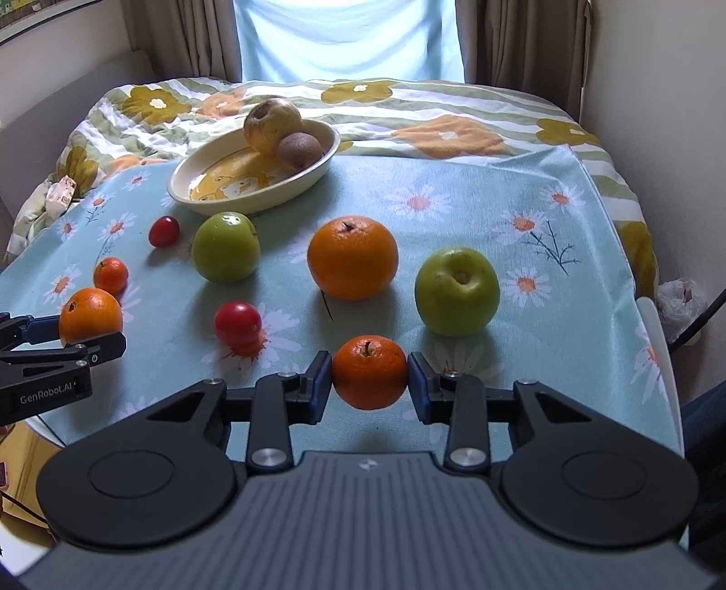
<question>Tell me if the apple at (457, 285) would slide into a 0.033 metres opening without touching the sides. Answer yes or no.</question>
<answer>no</answer>
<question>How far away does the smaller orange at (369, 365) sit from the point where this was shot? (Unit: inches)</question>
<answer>approximately 4.9 inches</answer>
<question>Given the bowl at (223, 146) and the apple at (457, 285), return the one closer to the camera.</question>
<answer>the apple</answer>
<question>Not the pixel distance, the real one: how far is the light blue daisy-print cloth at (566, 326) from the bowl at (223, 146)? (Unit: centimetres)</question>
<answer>approximately 42.8 centimetres</answer>
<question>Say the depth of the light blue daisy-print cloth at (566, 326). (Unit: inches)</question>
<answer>approximately 7.9 inches</answer>
